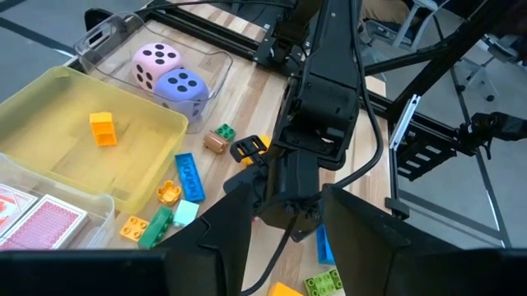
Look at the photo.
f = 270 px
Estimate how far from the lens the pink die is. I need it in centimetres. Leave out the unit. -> 52.4
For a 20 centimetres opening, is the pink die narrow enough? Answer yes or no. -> Yes
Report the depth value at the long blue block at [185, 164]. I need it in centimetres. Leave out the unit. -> 49.0
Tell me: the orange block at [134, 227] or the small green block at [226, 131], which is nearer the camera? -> orange block
